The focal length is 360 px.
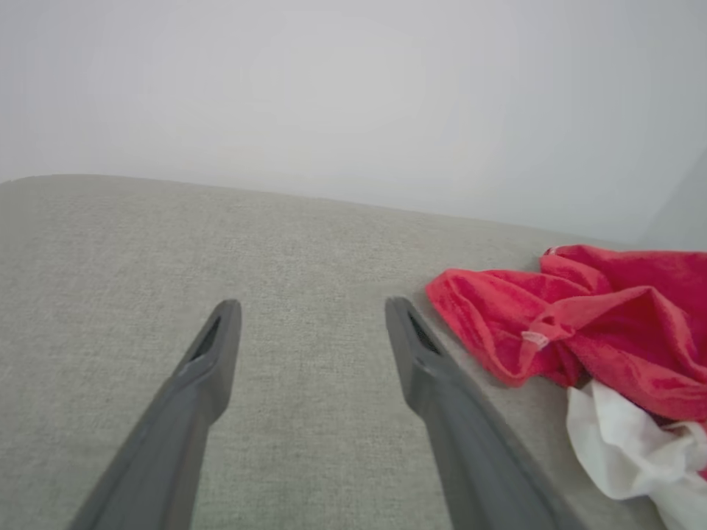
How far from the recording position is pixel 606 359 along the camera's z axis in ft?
0.690

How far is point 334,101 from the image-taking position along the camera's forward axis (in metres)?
0.486

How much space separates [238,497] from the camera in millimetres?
154

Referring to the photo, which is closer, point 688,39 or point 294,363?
point 294,363

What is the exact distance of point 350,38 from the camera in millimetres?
443

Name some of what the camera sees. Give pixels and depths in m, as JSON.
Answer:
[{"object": "grey cushion", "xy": [103, 294], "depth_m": 0.221}, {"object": "garment", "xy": [641, 323], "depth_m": 0.228}]

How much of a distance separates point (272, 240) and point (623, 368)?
0.249 m

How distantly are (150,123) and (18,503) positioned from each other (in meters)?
0.453

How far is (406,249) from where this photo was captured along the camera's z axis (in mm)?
322

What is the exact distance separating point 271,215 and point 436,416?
29.4 centimetres

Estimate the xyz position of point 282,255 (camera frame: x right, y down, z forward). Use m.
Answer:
(-0.058, -0.008, 0.290)

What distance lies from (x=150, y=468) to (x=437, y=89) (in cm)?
55.0

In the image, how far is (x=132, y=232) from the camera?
285 mm

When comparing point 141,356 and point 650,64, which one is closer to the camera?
point 141,356

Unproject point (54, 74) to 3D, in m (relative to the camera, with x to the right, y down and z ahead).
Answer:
(-0.370, -0.238, 0.395)

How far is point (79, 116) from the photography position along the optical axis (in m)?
0.429

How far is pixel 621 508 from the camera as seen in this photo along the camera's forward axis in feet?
0.604

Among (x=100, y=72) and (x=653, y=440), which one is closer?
(x=653, y=440)
